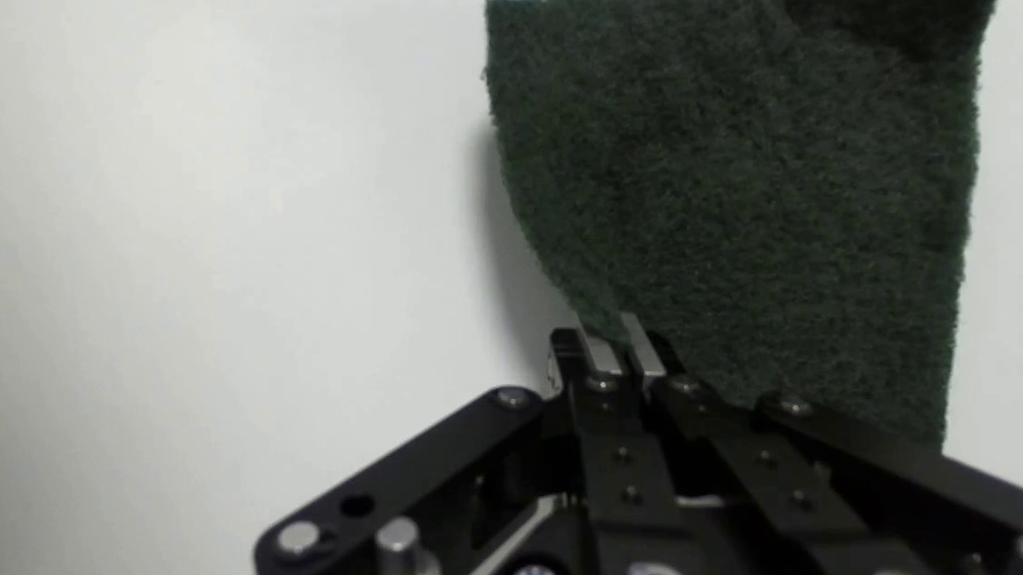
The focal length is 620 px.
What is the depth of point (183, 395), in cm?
21.4
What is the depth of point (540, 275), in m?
0.182
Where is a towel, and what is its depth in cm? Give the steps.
Position in the image: (753, 186)
Endpoints: (497, 140), (969, 208)
Size in the image = √((969 - 497)² + (208 - 140)²) = 477 px
Real size ≈ 11.8 cm
Depth = focal length · real size / size in the image = 620 · 11.8 / 477 = 15.3 cm
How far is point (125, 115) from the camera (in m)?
0.182
